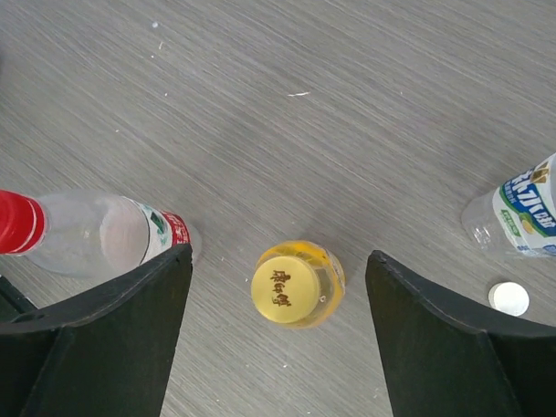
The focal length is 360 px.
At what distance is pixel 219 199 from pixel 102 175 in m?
0.147

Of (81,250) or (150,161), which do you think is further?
(150,161)

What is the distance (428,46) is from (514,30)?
92mm

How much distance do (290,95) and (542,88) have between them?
0.874ft

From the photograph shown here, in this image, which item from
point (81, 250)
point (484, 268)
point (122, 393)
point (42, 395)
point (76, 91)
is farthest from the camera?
point (76, 91)

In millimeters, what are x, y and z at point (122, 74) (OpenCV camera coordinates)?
(-192, -166, 443)

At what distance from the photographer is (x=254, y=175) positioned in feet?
1.302

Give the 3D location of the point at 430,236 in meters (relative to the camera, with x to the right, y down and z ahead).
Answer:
(0.155, 0.029, 0.360)

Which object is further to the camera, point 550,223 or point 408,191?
point 408,191

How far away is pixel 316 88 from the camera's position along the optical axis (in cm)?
40.4

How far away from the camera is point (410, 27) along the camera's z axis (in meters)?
0.401

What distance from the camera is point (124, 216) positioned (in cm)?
25.0

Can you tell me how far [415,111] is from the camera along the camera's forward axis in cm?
38.4

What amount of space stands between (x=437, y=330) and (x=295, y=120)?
346 millimetres

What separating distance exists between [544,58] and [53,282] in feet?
1.951

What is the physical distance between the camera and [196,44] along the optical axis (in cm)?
43.6

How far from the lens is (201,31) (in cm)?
43.8

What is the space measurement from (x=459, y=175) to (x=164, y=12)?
15.82 inches

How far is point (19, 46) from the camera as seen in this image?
47.2cm

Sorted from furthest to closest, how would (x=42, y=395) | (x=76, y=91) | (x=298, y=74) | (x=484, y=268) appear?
(x=76, y=91) → (x=298, y=74) → (x=484, y=268) → (x=42, y=395)

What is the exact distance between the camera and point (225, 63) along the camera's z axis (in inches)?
16.76

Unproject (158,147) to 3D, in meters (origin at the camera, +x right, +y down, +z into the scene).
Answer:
(-0.139, -0.071, 0.419)

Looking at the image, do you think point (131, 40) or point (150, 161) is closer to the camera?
point (150, 161)
